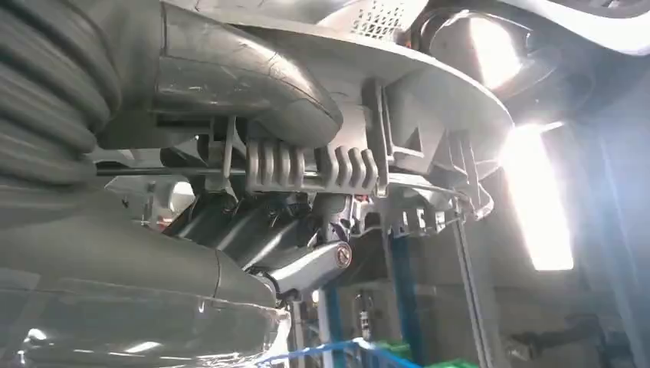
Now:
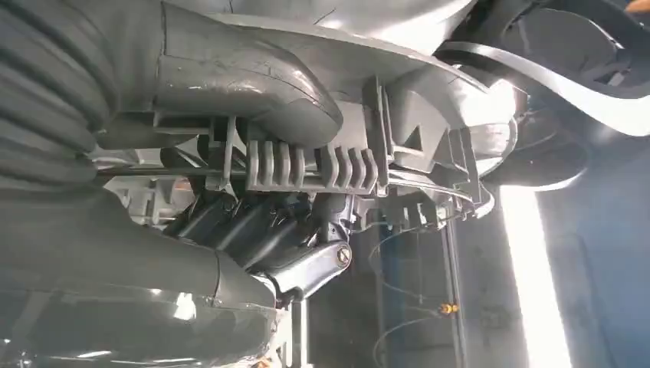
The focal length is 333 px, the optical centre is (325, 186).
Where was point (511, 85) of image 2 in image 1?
[509, 24]
